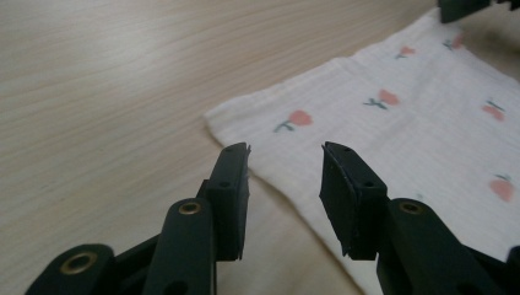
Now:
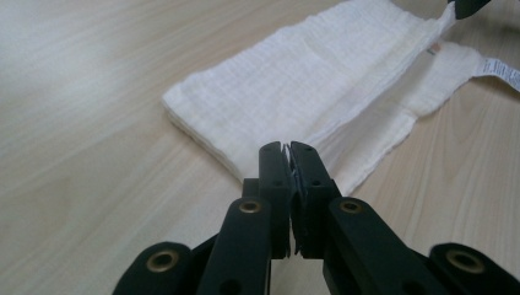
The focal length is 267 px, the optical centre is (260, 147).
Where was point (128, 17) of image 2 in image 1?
[244, 24]
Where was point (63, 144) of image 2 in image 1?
[184, 160]
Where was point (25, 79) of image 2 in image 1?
[148, 77]
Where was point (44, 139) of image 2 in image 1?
[166, 150]
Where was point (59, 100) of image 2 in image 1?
[180, 107]
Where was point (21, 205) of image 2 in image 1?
[145, 225]
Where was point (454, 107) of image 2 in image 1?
out of view
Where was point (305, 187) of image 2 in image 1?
on the gripper
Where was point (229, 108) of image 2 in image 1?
hidden
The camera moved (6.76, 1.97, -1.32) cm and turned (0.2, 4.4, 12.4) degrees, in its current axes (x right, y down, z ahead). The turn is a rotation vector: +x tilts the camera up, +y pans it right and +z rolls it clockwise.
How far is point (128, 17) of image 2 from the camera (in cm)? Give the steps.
In image 1: (244, 24)
Lens distortion: small
Corrected for the turn = (244, 24) rotated by (-0.2, -4.4, -12.4) degrees = (197, 32)
Disparity in x = 197 - 128 = 69 px
Pixels from centre = 197 - 260 = -63 px
Depth = (focal length · move right - pixels from centre · move ahead) / disparity = (267 · 6.76 - (-63) · (-1.32)) / 69 = (1804.92 - 83.16) / 69 = 1721.76 / 69 = 25.0 cm
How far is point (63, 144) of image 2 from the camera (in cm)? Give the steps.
In image 1: (184, 160)
Lens distortion: small
Corrected for the turn = (184, 160) rotated by (-0.2, -4.4, -12.4) degrees = (166, 180)
Disparity in x = 166 - 63 = 103 px
Pixels from centre = 166 - 260 = -94 px
Depth = (focal length · move right - pixels from centre · move ahead) / disparity = (267 · 6.76 - (-94) · (-1.32)) / 103 = (1804.92 - 124.08) / 103 = 1680.84 / 103 = 16.3 cm
